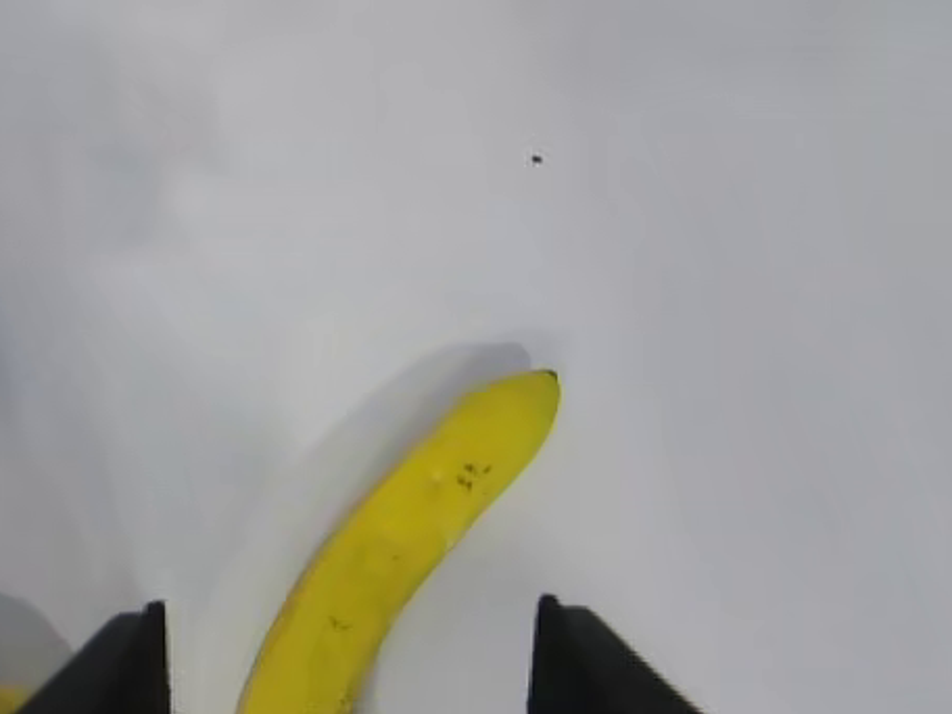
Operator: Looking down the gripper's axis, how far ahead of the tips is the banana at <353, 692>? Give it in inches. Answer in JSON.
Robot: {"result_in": 6.4}
